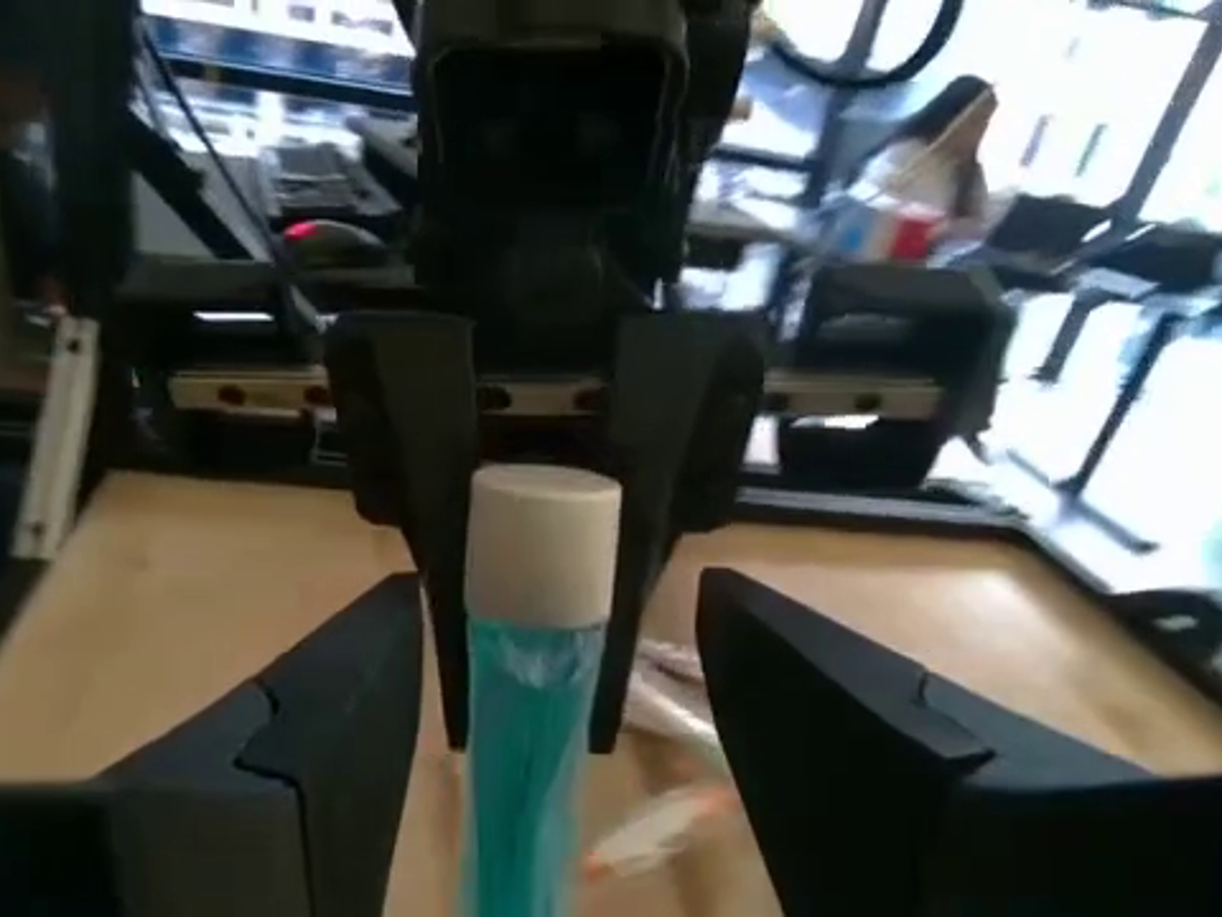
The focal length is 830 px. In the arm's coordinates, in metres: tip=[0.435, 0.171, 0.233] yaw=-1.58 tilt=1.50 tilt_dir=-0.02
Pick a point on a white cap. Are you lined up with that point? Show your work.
White cap: at (543, 518)
Where the gripper would land if it went straight down: (562, 664)
Offset right in the picture ≈ -0.004 m
Offset up in the picture ≈ 0.007 m
Picture right, in the arm's axes = (cos(yaw), sin(yaw)) = (cos(-1.58), sin(-1.58)) = (-0.009, -1.000)
Picture up, in the arm's axes = (-sin(yaw), cos(yaw)) = (1.000, -0.009)
Move = offset right * picture right + offset up * picture up = -0.004 * (-0.009, -1.000) + 0.007 * (1.000, -0.009) = (0.007, 0.004) m
New position = tip + move = (0.435, 0.171) + (0.007, 0.004) = (0.442, 0.175) m
Distance to move = sqrt(0.007^2 + 0.004^2) = 0.008 m
Lined up (within 0.02 m)? 0.008 < 0.02, so yes
